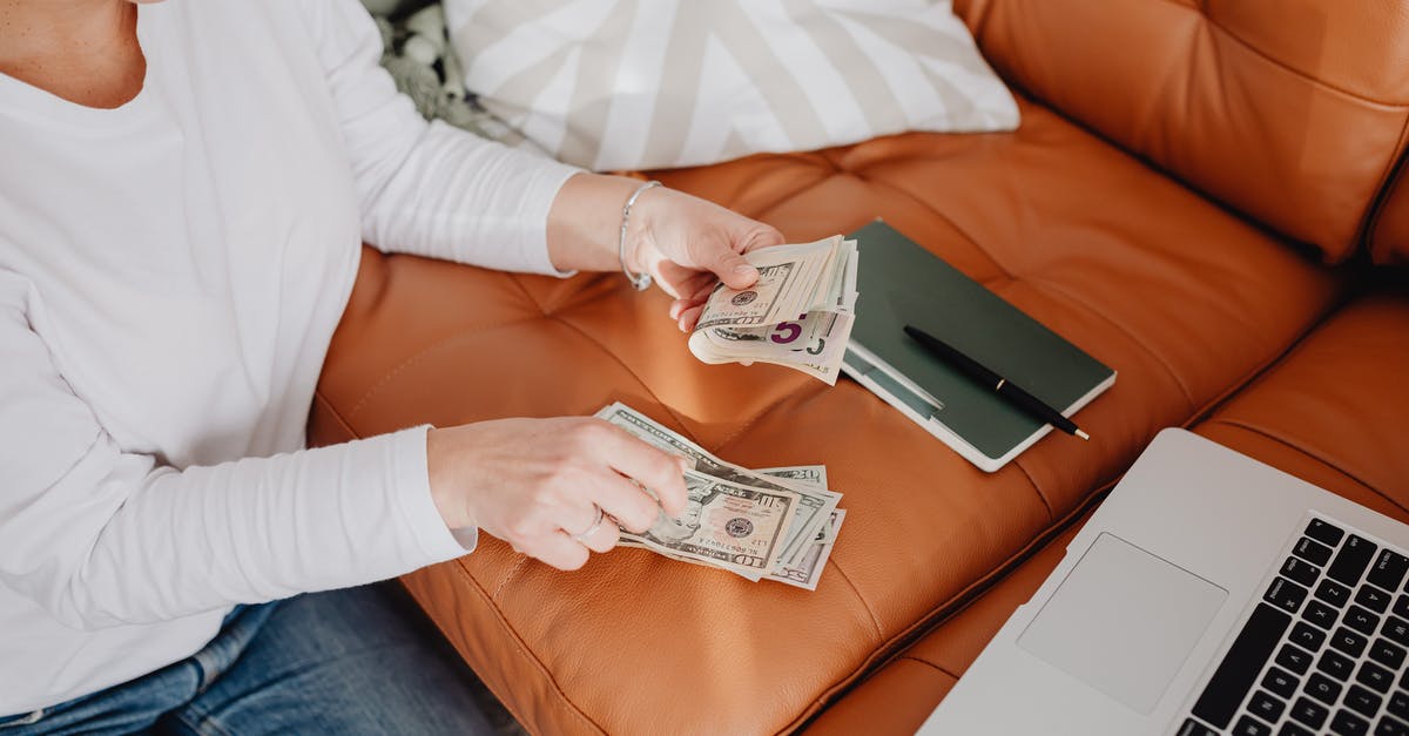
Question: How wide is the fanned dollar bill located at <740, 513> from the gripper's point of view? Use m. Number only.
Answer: 0.059

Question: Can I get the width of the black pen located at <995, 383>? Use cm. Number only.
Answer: 0.9

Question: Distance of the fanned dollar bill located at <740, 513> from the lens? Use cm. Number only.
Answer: 76.4

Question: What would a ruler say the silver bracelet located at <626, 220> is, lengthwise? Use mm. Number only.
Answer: 65

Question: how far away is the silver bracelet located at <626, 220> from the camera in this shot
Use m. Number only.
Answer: 0.866

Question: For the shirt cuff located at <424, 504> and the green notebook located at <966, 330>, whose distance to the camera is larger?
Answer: green notebook

